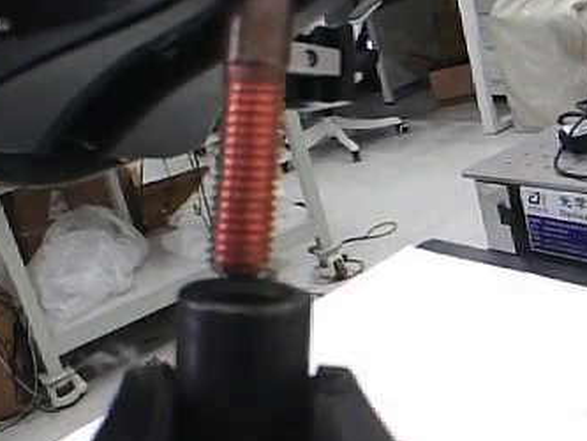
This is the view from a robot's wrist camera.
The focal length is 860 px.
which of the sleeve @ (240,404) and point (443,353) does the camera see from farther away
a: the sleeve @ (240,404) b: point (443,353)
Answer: b
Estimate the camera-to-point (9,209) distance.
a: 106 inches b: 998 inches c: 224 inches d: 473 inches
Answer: a
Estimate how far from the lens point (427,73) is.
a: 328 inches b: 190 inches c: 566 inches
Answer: b
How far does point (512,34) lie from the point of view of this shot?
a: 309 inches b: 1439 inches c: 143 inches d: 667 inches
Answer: c
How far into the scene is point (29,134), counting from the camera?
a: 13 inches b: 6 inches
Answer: b
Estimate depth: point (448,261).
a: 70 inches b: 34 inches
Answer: b
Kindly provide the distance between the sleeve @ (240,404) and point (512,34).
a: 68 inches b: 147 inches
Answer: b
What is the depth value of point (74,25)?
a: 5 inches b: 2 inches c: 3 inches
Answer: a
